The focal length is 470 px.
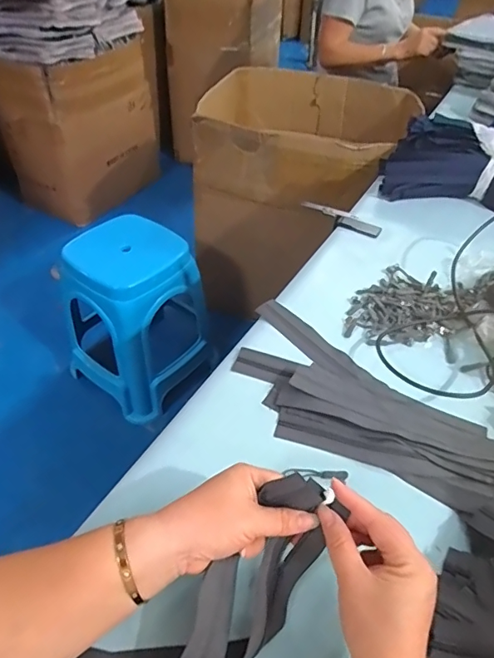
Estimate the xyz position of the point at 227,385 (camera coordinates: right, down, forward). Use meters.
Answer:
(-0.023, 0.066, 0.549)

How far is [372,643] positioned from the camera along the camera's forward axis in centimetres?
30.2

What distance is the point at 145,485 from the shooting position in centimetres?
46.7

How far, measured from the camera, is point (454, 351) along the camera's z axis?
23.95 inches

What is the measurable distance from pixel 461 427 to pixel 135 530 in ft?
1.221

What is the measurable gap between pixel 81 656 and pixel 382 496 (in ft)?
0.974

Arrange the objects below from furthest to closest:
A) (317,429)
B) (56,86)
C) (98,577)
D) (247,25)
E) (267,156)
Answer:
(247,25), (56,86), (267,156), (317,429), (98,577)

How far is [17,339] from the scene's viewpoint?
5.072 ft

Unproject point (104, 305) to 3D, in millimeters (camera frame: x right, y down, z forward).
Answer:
(-355, -59, 1166)

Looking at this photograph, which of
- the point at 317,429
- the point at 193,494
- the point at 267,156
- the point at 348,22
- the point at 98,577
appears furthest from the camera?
the point at 348,22

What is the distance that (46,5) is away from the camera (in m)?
1.540

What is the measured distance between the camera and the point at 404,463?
1.600ft

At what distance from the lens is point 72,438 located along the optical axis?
58.84 inches

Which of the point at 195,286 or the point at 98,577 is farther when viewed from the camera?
the point at 195,286

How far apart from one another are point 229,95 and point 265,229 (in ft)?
1.497

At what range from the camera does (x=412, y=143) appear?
85.8cm

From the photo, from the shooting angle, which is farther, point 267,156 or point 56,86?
point 56,86

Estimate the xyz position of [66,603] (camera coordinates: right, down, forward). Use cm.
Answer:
(-12.4, 18.9, 32.2)

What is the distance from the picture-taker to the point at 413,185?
85.6 cm

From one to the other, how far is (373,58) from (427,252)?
1022mm

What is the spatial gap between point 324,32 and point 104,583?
5.232 ft

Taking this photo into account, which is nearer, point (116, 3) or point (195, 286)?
point (195, 286)

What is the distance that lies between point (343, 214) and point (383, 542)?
601 millimetres
